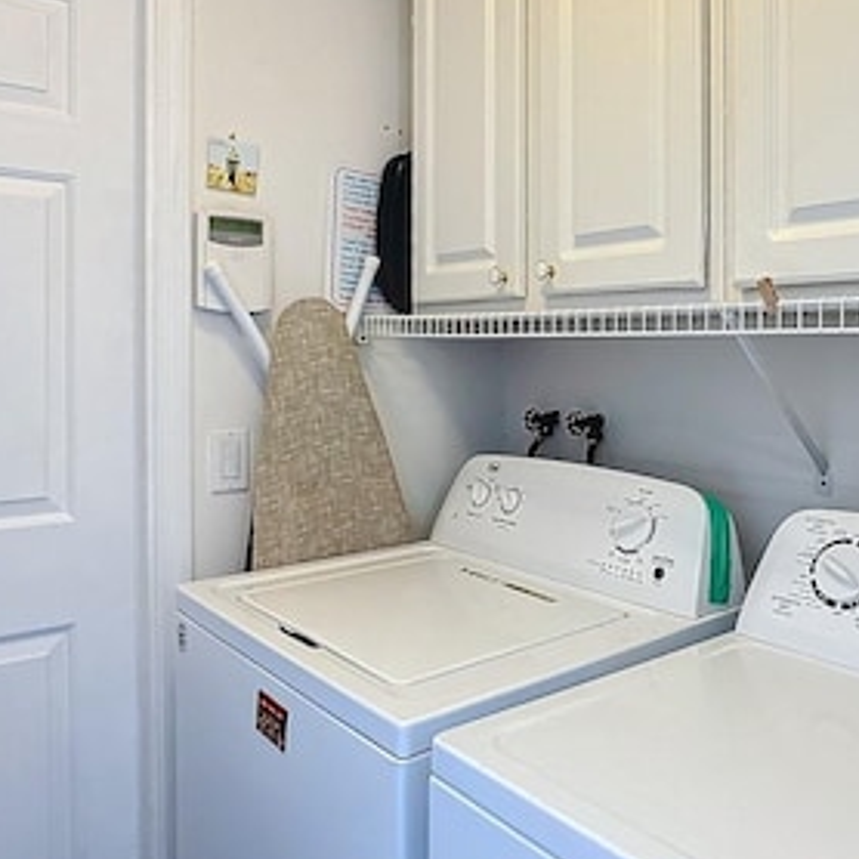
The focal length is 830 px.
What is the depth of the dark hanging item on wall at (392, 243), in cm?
192.2
